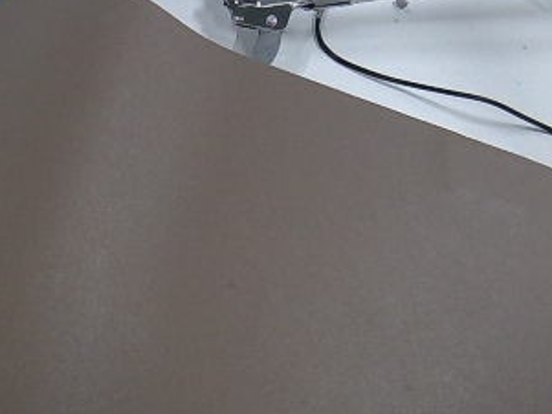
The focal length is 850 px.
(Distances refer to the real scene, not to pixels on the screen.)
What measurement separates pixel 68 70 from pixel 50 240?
8.0 centimetres

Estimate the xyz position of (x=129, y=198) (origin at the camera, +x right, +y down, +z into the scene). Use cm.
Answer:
(-5.2, -0.3, 30.1)

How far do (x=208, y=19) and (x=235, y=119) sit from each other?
0.700 feet

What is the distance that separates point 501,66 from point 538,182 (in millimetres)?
254

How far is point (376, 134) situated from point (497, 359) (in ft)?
0.354

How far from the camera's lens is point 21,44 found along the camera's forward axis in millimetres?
327

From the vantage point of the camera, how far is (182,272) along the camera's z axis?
0.951 feet

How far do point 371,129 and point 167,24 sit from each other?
96mm

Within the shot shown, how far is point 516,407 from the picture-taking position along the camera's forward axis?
0.998 feet

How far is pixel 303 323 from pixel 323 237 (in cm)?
4.0

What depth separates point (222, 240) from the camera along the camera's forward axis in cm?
30.3

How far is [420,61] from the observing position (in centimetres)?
58.9

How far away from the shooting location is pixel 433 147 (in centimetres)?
37.3

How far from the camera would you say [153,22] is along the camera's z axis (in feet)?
1.173

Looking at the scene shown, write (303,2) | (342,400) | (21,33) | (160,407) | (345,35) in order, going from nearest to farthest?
1. (160,407)
2. (342,400)
3. (21,33)
4. (303,2)
5. (345,35)

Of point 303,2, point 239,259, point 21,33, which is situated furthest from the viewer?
point 303,2

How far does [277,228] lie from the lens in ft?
1.037

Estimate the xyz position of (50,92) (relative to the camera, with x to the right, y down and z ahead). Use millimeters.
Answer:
(-84, -43, 317)

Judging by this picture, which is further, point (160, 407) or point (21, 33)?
point (21, 33)

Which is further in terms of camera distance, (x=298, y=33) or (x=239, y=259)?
(x=298, y=33)

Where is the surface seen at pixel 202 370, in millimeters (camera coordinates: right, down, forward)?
(-23, 53, 270)

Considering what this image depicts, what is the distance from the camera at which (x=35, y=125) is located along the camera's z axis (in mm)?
306

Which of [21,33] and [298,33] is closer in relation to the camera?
[21,33]
